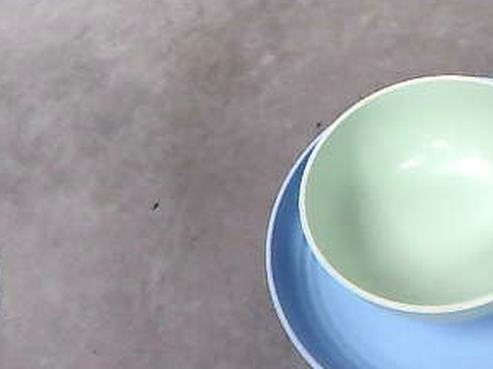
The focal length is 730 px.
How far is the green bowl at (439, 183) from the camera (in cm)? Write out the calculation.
Real span ≈ 12.6 cm
Edge pixels: (426, 311), (452, 76)
Span in pixels = sqrt((452 - 426)^2 + (311 - 76)^2) = 236 px
Distance = focal length * real span / span in pixels = 730 * 12.6 / 236 = 39.0 cm
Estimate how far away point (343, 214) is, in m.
0.402
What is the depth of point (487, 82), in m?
0.390
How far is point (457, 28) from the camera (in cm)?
50.2
